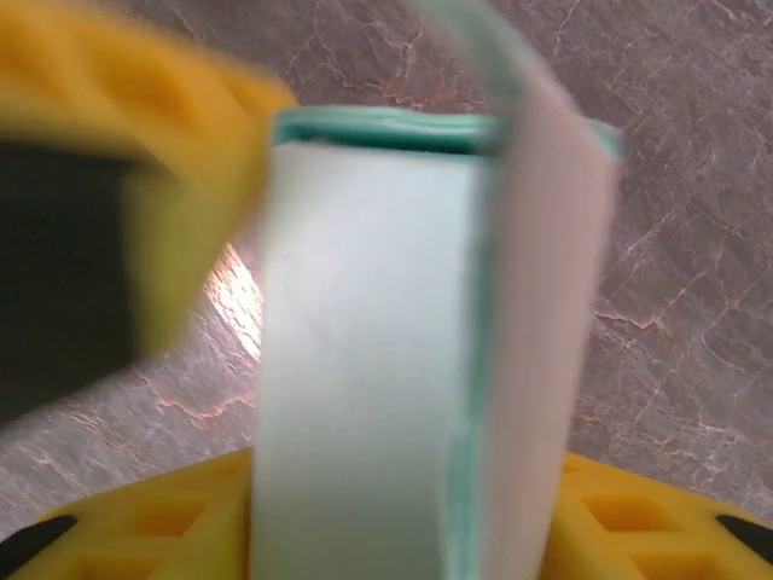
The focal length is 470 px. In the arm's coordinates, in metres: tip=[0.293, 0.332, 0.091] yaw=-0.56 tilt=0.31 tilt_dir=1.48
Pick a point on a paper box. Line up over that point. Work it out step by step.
Paper box: pixel (376, 351)
Going straight down, the gripper lands at: (393, 463)
Error right in the picture ≈ 0.002 m
Error up in the picture ≈ 0.034 m
Picture right, in the arm's axes = (cos(yaw), sin(yaw)) = (cos(-0.56), sin(-0.56)) = (0.847, -0.531)
Picture up, in the arm's axes = (-sin(yaw), cos(yaw)) = (0.531, 0.847)
Move = error right * picture right + error up * picture up = 0.002 * (0.847, -0.531) + 0.034 * (0.531, 0.847) = (0.020, 0.028) m
Target = tip + move = (0.293, 0.332) + (0.020, 0.028) = (0.313, 0.360) m
Distance to move = sqrt(0.020^2 + 0.028^2) = 0.034 m
Lined up already (within 0.02 m)? 0.034 >= 0.02, so no
